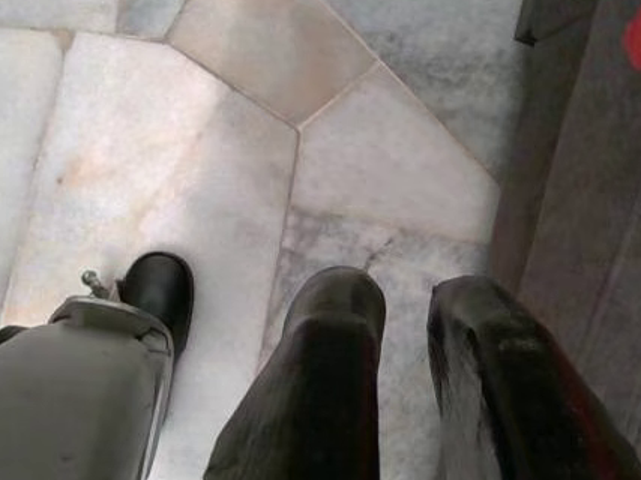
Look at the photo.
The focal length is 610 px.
(1) Which has the larger distance to the camera, the spot at (135, 8) or the spot at (623, 174)?
Solution: It would be the spot at (135, 8).
(2) Given the spot at (23, 276) and the spot at (571, 228), return the one closer to the camera.
Solution: The nearer one is the spot at (571, 228).
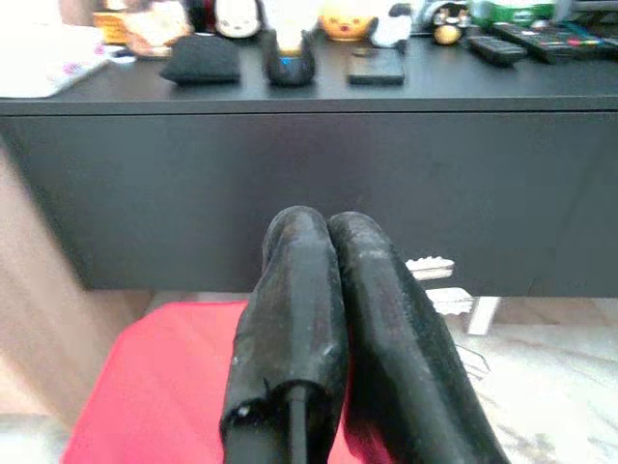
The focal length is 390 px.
(3) Which has the larger distance to the camera, the spot at (343, 251) or the spot at (138, 113)?
Solution: It would be the spot at (138, 113).
(4) Given the spot at (418, 193) and the spot at (129, 344), return the one closer to the camera.
Solution: The nearer one is the spot at (129, 344).
